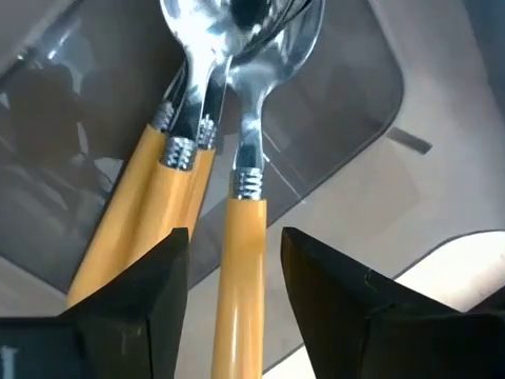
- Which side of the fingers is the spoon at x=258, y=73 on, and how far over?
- Right 0.6 cm
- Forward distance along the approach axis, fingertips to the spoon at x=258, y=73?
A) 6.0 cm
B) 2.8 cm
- B)
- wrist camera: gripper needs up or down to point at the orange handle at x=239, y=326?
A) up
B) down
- B)
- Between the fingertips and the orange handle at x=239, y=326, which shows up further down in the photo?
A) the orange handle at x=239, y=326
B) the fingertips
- A)
